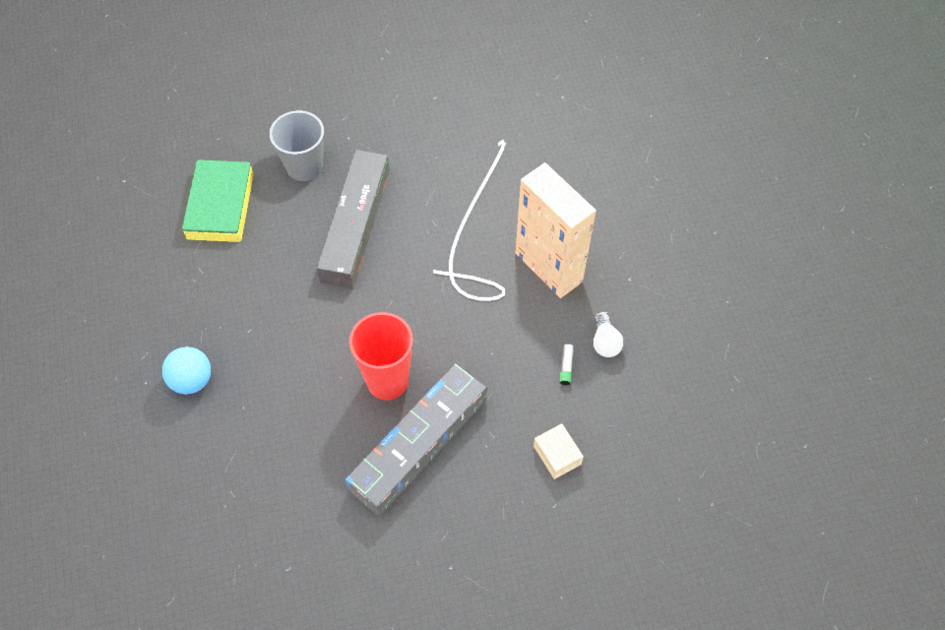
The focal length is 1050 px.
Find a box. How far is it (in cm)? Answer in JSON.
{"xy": [353, 220], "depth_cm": 136.3}
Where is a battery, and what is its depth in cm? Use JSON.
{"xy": [566, 364], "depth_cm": 129.1}
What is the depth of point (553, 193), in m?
1.23
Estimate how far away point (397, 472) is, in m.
1.20
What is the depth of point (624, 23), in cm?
157.8
